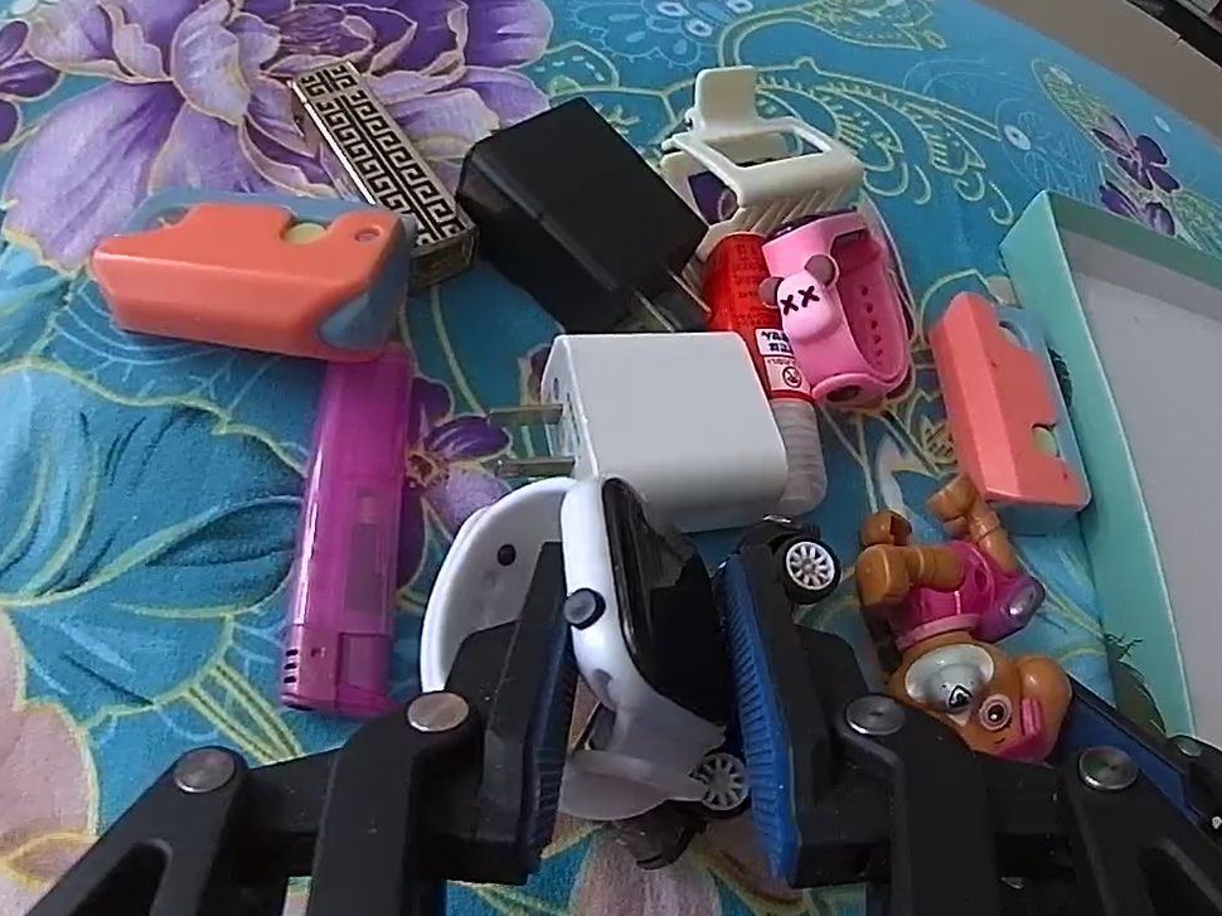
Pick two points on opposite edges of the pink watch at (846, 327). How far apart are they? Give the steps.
Real span ≈ 4.6 cm
Endpoints: (806, 223), (875, 402)
Span in the image = √((875 − 806)² + (402 − 223)²) = 192 px
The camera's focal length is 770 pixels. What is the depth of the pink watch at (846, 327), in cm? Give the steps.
Depth = focal length × real span ÷ span in the image = 770 × 4.6 ÷ 192 = 18.4 cm
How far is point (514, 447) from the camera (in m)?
0.166
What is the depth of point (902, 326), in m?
0.212
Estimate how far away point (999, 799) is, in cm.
6.9
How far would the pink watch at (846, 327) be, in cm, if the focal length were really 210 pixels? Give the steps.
Depth = focal length × real span ÷ span in the image = 210 × 4.6 ÷ 192 = 5.0 cm
